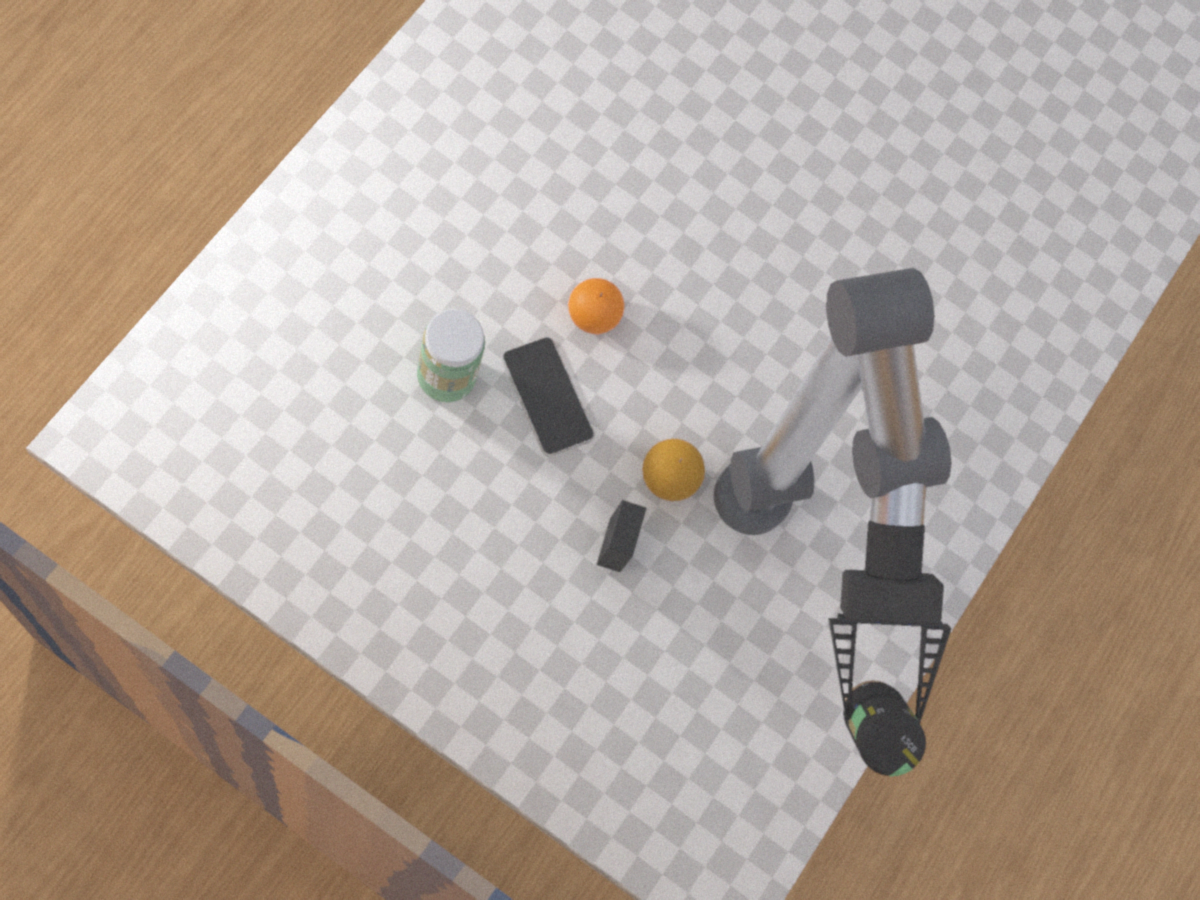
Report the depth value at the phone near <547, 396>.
215 centimetres

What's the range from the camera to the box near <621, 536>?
202 centimetres

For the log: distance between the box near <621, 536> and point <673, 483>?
11 centimetres

